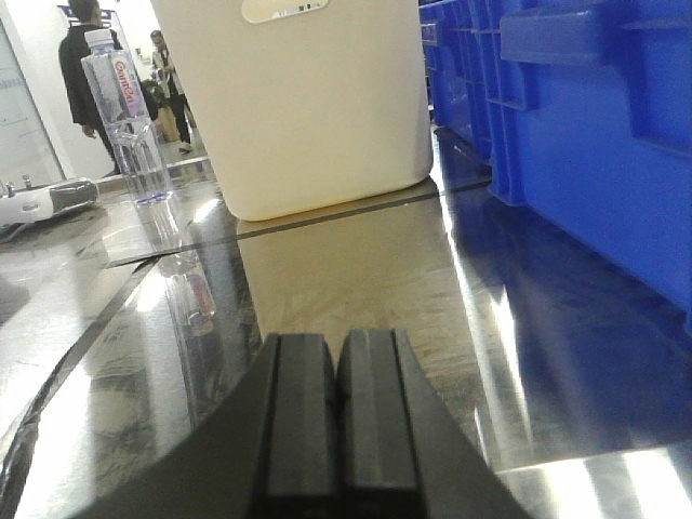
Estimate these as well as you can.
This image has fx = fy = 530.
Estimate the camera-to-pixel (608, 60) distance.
24.6 cm
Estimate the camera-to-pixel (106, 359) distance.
33.2 cm
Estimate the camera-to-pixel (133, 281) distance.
45.8 cm
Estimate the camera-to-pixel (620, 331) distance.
25.5 cm
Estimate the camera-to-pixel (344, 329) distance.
31.2 cm
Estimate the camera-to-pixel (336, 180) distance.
52.5 cm
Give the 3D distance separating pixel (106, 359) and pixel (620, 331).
28.9 cm
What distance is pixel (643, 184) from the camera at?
25.7 cm
